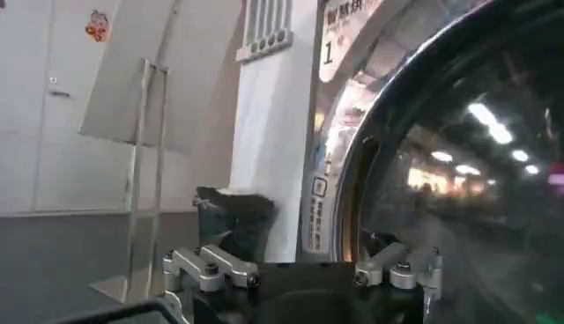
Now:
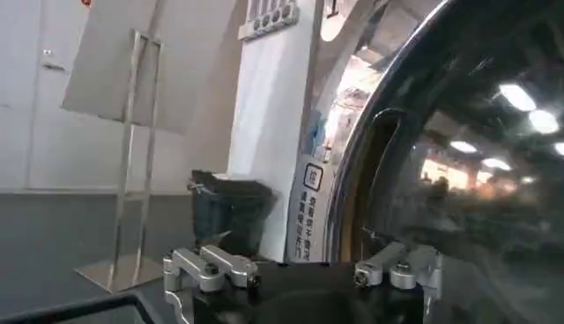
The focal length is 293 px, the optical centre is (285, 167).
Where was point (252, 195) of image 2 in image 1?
[254, 207]
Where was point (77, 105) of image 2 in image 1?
[93, 130]
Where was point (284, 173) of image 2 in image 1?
[284, 186]
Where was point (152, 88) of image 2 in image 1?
[160, 111]
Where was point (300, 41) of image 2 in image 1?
[295, 62]
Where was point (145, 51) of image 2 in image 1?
[154, 78]
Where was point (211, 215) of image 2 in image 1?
[217, 229]
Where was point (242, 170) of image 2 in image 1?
[244, 185]
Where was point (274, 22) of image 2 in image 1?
[270, 45]
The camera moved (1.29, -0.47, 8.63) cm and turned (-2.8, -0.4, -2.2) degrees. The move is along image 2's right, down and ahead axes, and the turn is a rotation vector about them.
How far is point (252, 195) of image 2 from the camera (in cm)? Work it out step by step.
Match in image 1: (254, 207)
Lens distortion: small
Without the rotation = (254, 207) rotated by (2.8, 0.4, 2.2) degrees = (255, 191)
Shift in y = 191 - 195 = -4 px, too small to triangulate
Depth by eye: about 157.9 cm
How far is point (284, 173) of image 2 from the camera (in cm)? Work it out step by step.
Match in image 1: (284, 186)
Lens distortion: small
Without the rotation = (284, 186) rotated by (2.8, 0.4, 2.2) degrees = (286, 172)
Shift in x = 286 - 284 = 2 px, too small to triangulate
Depth by eye: about 161.2 cm
